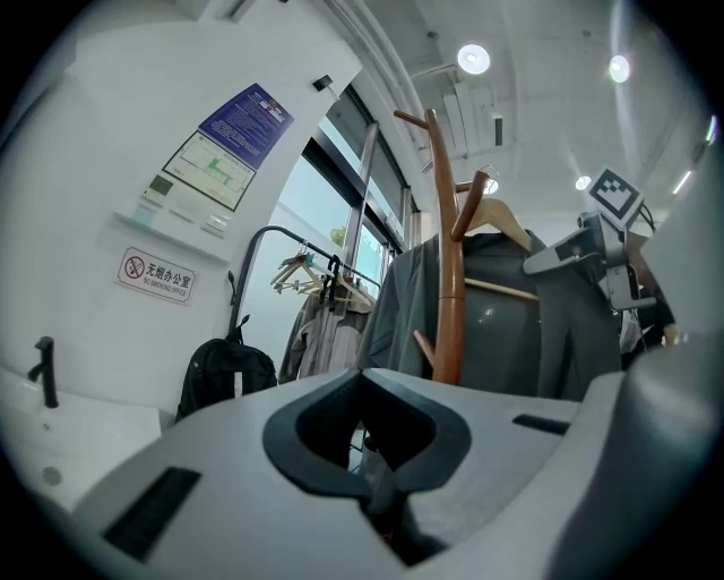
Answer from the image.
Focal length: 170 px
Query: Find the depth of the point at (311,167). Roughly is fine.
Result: 127 centimetres
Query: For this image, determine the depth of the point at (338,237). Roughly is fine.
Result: 159 centimetres
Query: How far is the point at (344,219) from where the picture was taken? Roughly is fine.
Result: 168 centimetres
